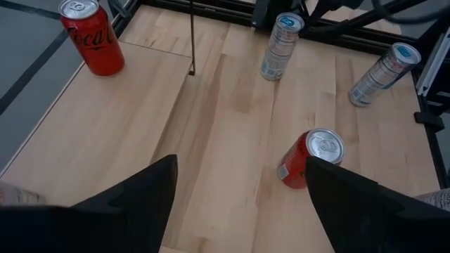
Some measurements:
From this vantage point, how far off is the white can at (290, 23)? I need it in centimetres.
Approximately 41.4 centimetres
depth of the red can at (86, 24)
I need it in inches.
Approximately 13.1 inches
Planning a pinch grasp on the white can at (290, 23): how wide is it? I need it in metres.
Approximately 0.051 metres
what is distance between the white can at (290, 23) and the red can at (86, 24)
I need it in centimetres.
Approximately 33.5 centimetres
